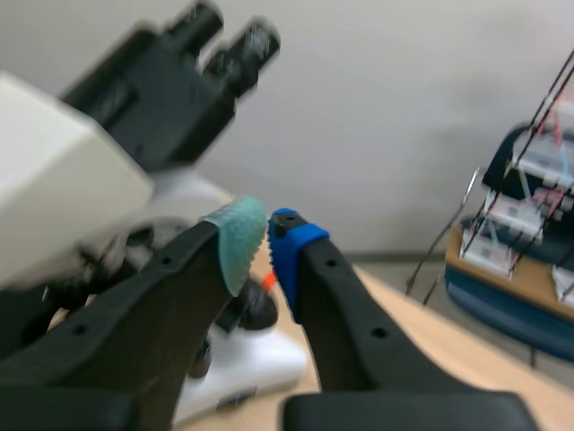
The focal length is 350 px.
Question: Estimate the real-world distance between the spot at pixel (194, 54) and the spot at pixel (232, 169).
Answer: Estimated: 101.7cm.

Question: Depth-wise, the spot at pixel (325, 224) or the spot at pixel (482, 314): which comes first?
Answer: The spot at pixel (482, 314).

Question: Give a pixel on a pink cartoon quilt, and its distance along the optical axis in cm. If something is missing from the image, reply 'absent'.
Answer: absent

